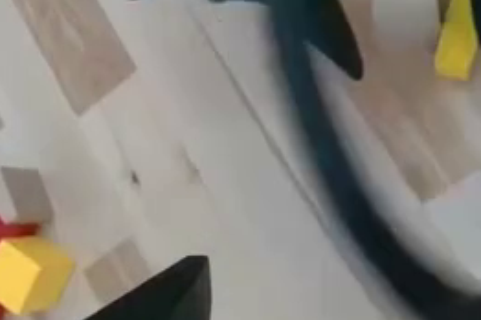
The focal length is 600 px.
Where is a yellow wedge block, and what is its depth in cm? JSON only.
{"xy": [28, 269], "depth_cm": 30.8}
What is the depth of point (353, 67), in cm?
25.9
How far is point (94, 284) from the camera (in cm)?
33.2
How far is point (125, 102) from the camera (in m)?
0.331
